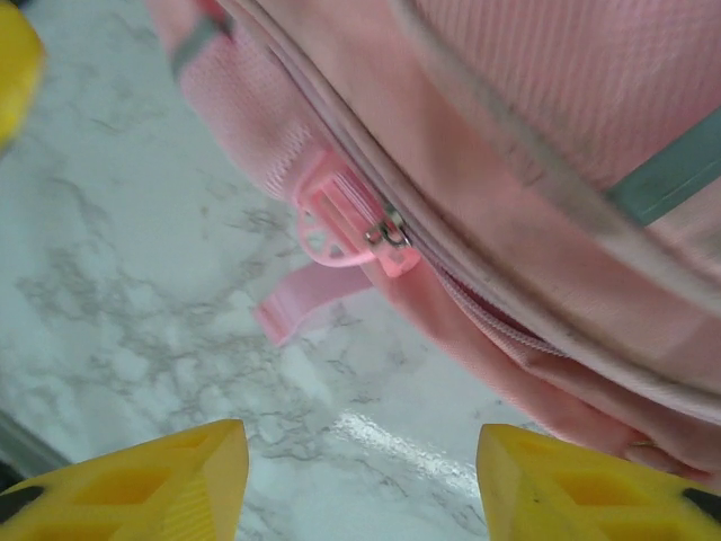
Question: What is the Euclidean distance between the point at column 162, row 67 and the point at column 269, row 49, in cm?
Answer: Around 20.1 cm

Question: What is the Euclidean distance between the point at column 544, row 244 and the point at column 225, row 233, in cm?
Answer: Around 20.8 cm

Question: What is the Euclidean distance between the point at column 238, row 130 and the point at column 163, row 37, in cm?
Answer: Around 6.3 cm

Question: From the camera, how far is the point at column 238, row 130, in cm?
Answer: Around 18.8 cm

